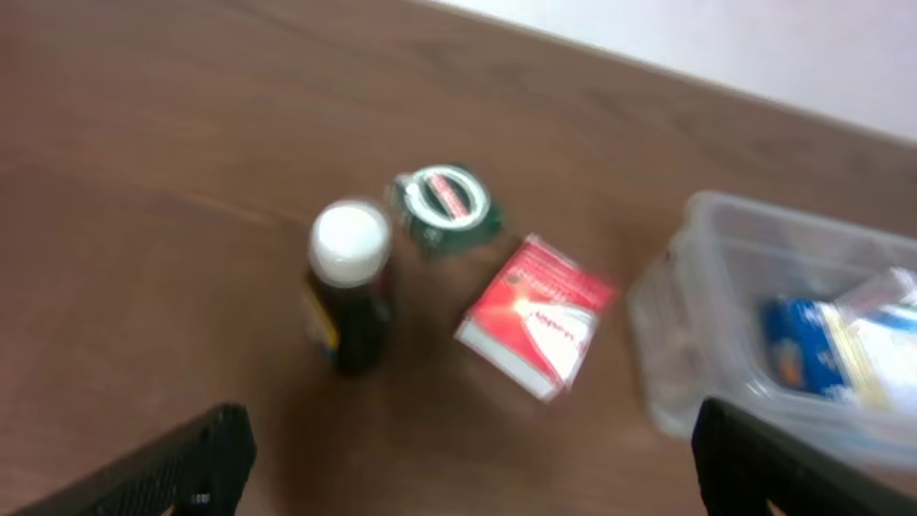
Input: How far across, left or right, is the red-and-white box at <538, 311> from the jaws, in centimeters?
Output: right by 4.6 cm
